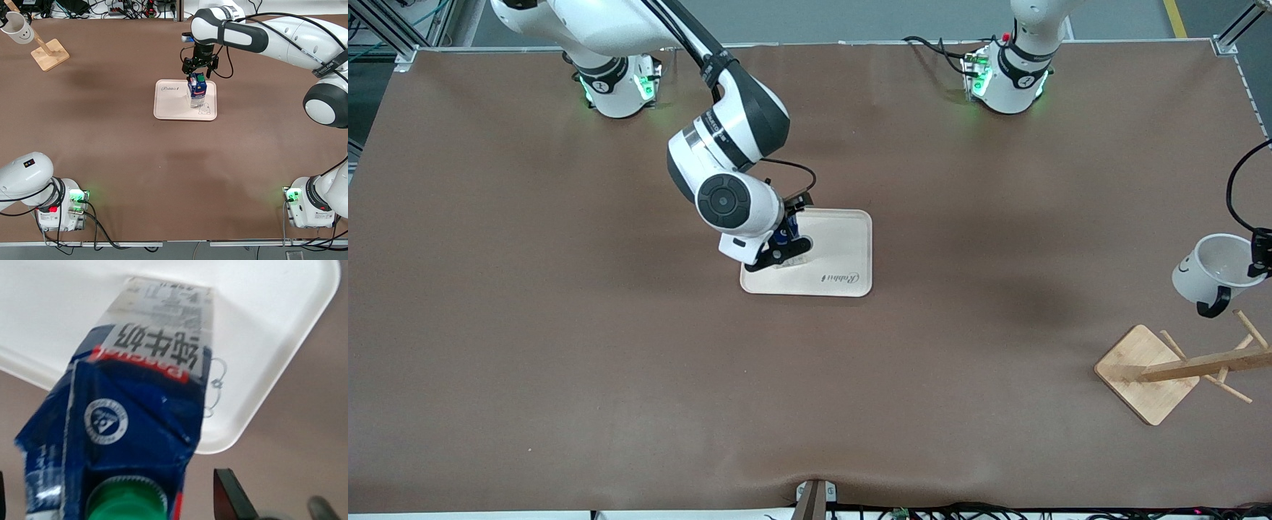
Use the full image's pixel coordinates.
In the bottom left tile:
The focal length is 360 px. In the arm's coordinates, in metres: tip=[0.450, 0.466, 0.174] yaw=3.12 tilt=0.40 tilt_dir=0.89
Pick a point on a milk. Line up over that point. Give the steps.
Milk: pixel (131, 446)
Spot straight below the gripper: (109, 475)
Offset right in the picture ~ 0.015 m
Offset up in the picture ~ 0.033 m
Picture right, in the arm's axes = (cos(yaw), sin(yaw)) = (cos(3.12), sin(3.12)) = (-1.000, 0.022)
Picture up, in the arm's axes = (-sin(yaw), cos(yaw)) = (-0.022, -1.000)
Move = offset right * picture right + offset up * picture up = 0.015 * (-1.000, 0.022) + 0.033 * (-0.022, -1.000) = (-0.016, -0.033) m
New position = tip + move = (0.450, 0.466) + (-0.016, -0.033) = (0.434, 0.433) m
Distance to move = sqrt((-0.016)**2 + (-0.033)**2) = 0.037 m
Lined up before moving (within 0.02 m)? 0.037 >= 0.02, so no
